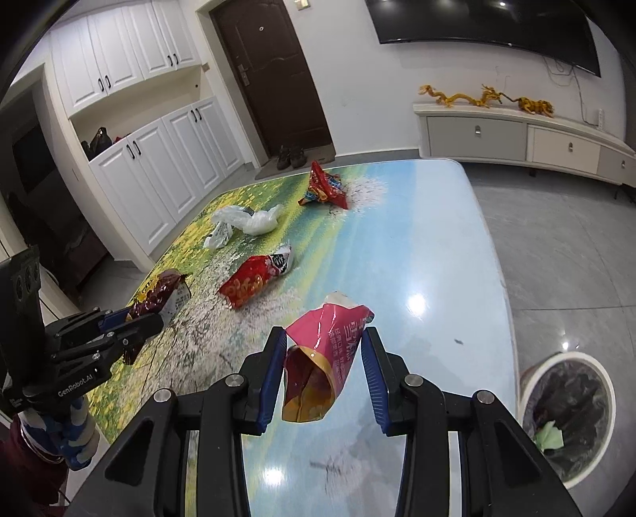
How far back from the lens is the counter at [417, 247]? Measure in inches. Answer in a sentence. From the lens, the counter is about 10.0 in away.
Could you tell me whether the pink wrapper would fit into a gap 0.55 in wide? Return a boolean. false
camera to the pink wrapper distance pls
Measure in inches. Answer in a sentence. Relative to the camera, the pink wrapper sits at a depth of 4.2 in.
